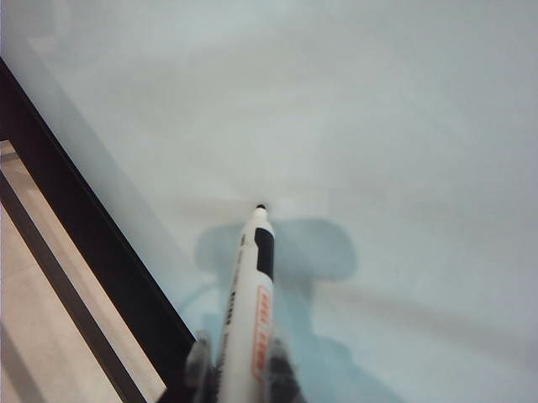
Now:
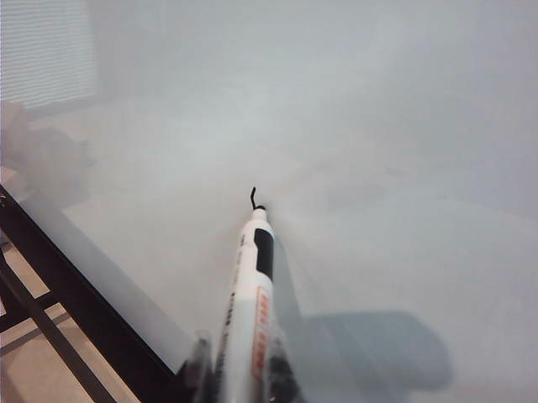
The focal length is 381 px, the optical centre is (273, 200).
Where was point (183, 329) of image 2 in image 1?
[165, 217]
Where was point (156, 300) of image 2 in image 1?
[138, 178]
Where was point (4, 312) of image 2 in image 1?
out of view
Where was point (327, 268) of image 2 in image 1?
[413, 207]
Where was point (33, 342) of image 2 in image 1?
out of view
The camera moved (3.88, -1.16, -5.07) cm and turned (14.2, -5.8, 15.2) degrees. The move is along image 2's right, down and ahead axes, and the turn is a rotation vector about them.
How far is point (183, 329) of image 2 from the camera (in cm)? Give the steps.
Match in image 1: (165, 217)
Lens distortion: small
Without the rotation = (165, 217) rotated by (-14.2, 5.8, -15.2) degrees = (222, 336)
Parallax in x = 222 - 183 = 39 px
Pixels from centre = 222 - 273 = -51 px
Depth = (focal length * move right - pixels from centre * move ahead) / parallax = (381 * 3.88 - (-51) * (-5.07)) / 39 = (1478.28 - 258.57) / 39 = 1219.71 / 39 = 31.3 cm
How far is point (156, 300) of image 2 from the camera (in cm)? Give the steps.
Match in image 1: (138, 178)
Lens distortion: small
Without the rotation = (138, 178) rotated by (-14.2, 5.8, -15.2) degrees = (188, 303)
Parallax in x = 188 - 156 = 32 px
Pixels from centre = 188 - 273 = -85 px
Depth = (focal length * move right - pixels from centre * move ahead) / parallax = (381 * 3.88 - (-85) * (-5.07)) / 32 = (1478.28 - 430.95) / 32 = 1047.33 / 32 = 32.7 cm
